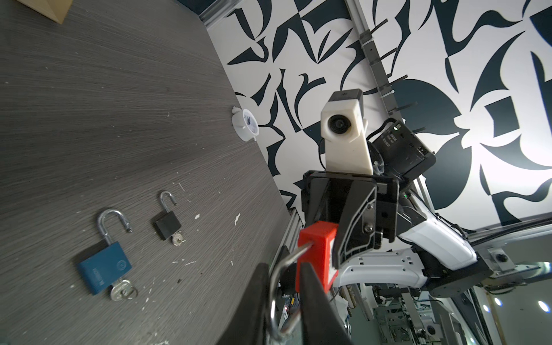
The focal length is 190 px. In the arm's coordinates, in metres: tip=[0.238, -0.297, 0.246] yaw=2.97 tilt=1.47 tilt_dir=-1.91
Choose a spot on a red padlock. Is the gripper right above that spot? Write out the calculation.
Red padlock: pixel (319, 234)
Spot straight below the gripper: below the image
Offset right in the image ≈ 0.025 m
Offset up in the image ≈ 0.031 m
Image right, in the arm's axes = (cos(yaw), sin(yaw)) = (cos(2.97), sin(2.97)) = (-0.985, 0.171)
Image up, in the arm's axes = (-sin(yaw), cos(yaw)) = (-0.171, -0.985)
Move = offset right × image right + offset up × image up = 0.025 × (-0.985, 0.171) + 0.031 × (-0.171, -0.985) = (-0.030, -0.026) m
Goal = tip + move = (0.238, -0.297) + (-0.030, -0.026) = (0.208, -0.323) m
Distance to move = √((-0.030)² + (-0.026)²) = 0.040 m
Lined up (within 0.02 m)? 0.040 ≥ 0.02, so no
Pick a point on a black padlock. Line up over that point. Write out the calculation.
Black padlock: pixel (167, 224)
Spot straight below the gripper: below the image
Offset right in the image ≈ 0.035 m
Offset up in the image ≈ 0.133 m
Image right, in the arm's axes = (cos(yaw), sin(yaw)) = (cos(2.97), sin(2.97)) = (-0.985, 0.171)
Image up, in the arm's axes = (-sin(yaw), cos(yaw)) = (-0.171, -0.985)
Move = offset right × image right + offset up × image up = 0.035 × (-0.985, 0.171) + 0.133 × (-0.171, -0.985) = (-0.057, -0.125) m
Goal = tip + move = (0.238, -0.297) + (-0.057, -0.125) = (0.181, -0.422) m
Distance to move = √((-0.057)² + (-0.125)²) = 0.137 m
Already lined up (within 0.02 m)? 0.137 ≥ 0.02, so no
